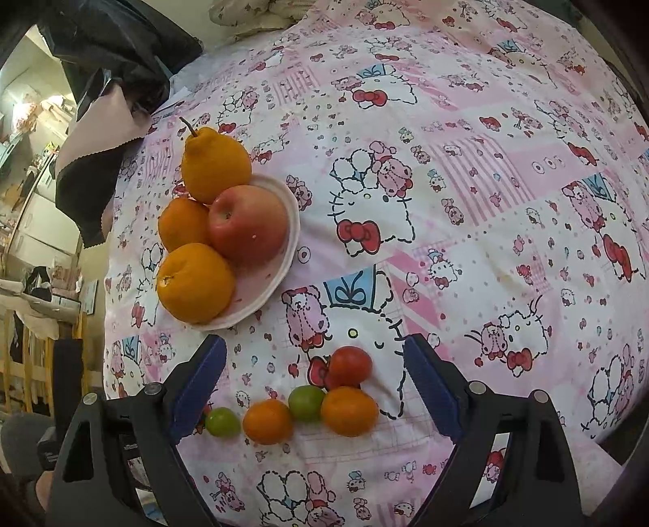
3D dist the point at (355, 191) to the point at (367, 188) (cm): 1.4
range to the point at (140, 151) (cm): 45.9
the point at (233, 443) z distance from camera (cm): 20.2
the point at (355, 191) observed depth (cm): 25.7
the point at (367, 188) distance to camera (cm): 25.3
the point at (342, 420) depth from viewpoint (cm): 15.6
